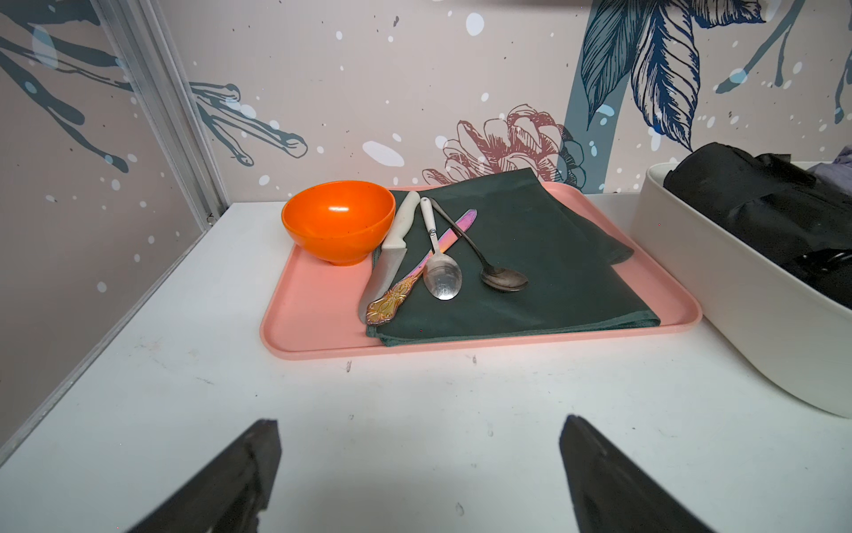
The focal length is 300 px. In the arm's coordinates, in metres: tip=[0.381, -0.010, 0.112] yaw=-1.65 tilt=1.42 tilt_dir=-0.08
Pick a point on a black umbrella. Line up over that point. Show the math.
Black umbrella: pixel (755, 203)
Going straight down, the gripper lands: below the picture
Gap right in the picture: about 0.259 m
Gap up in the picture: about 0.162 m
Picture right, in the arm's axes = (cos(yaw), sin(yaw)) = (cos(-1.65), sin(-1.65)) = (-0.079, -0.997)
Picture up, in the arm's axes = (-sin(yaw), cos(yaw)) = (0.997, -0.079)
Move = gap right * picture right + gap up * picture up = 0.259 * (-0.079, -0.997) + 0.162 * (0.997, -0.079) = (0.141, -0.271) m
New position = tip + move = (0.381, -0.010) + (0.141, -0.271) = (0.522, -0.281) m
Distance to move = sqrt(0.141^2 + (-0.271)^2) = 0.305 m
Lined up to begin with (within 0.02 m)? 0.305 >= 0.02, so no
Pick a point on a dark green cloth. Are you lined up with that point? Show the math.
Dark green cloth: pixel (530, 258)
Going straight down, the gripper lands: below the picture
Gap right in the picture: about 0.118 m
Gap up in the picture: about 0.214 m
Picture right, in the arm's axes = (cos(yaw), sin(yaw)) = (cos(-1.65), sin(-1.65)) = (-0.079, -0.997)
Picture up, in the arm's axes = (-sin(yaw), cos(yaw)) = (0.997, -0.079)
Move = gap right * picture right + gap up * picture up = 0.118 * (-0.079, -0.997) + 0.214 * (0.997, -0.079) = (0.204, -0.135) m
New position = tip + move = (0.381, -0.010) + (0.204, -0.135) = (0.585, -0.145) m
Distance to move = sqrt(0.204^2 + (-0.135)^2) = 0.245 m
Lined up (within 0.02 m)? 0.245 >= 0.02, so no
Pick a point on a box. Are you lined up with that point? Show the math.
Box: pixel (719, 296)
Going straight down, the gripper lands: below the picture
Gap right in the picture: about 0.246 m
Gap up in the picture: about 0.135 m
Picture right, in the arm's axes = (cos(yaw), sin(yaw)) = (cos(-1.65), sin(-1.65)) = (-0.079, -0.997)
Picture up, in the arm's axes = (-sin(yaw), cos(yaw)) = (0.997, -0.079)
Move = gap right * picture right + gap up * picture up = 0.246 * (-0.079, -0.997) + 0.135 * (0.997, -0.079) = (0.115, -0.256) m
New position = tip + move = (0.381, -0.010) + (0.115, -0.256) = (0.496, -0.266) m
Distance to move = sqrt(0.115^2 + (-0.256)^2) = 0.281 m
Lined up (within 0.02 m)? 0.281 >= 0.02, so no
